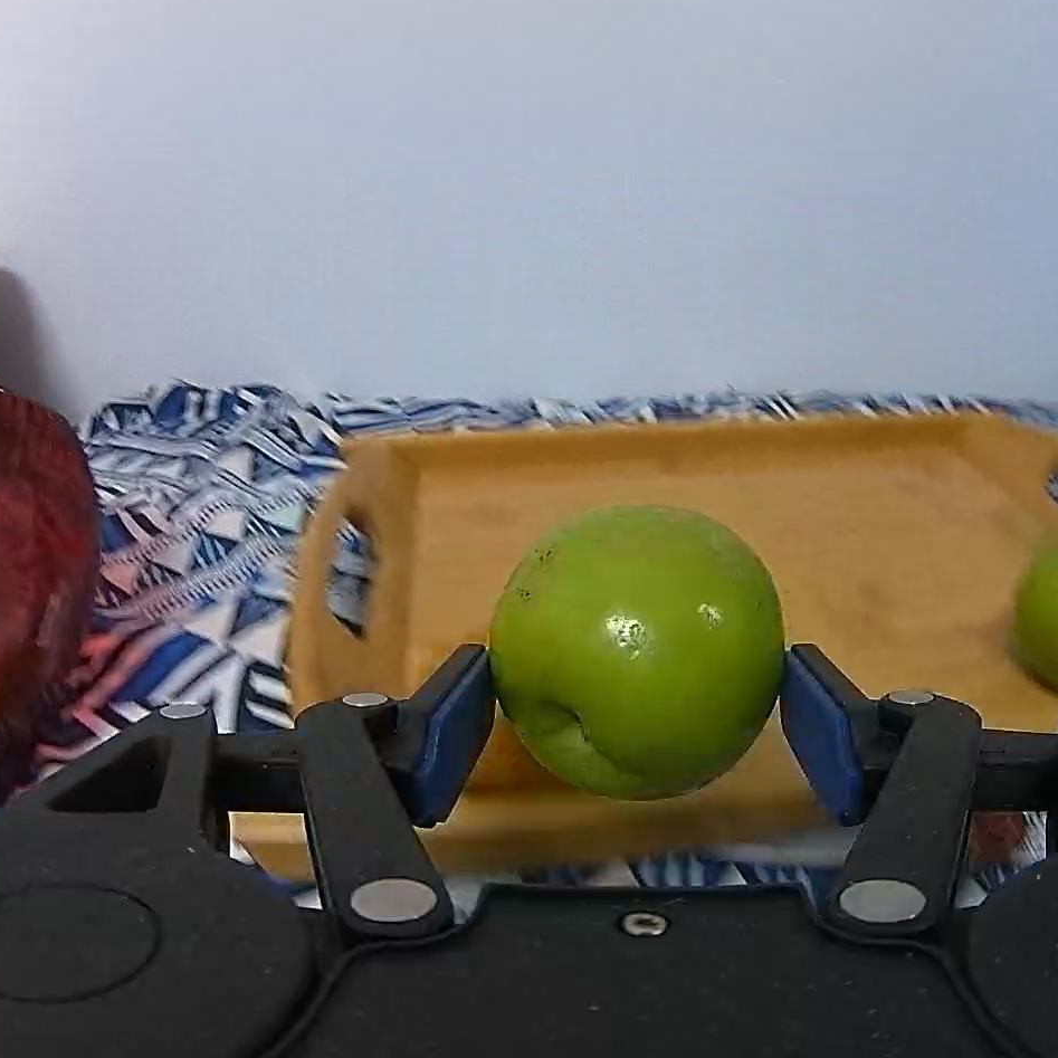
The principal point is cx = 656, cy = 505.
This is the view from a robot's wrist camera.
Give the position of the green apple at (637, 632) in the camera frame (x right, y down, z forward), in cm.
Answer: -0.1, 2.7, 12.7
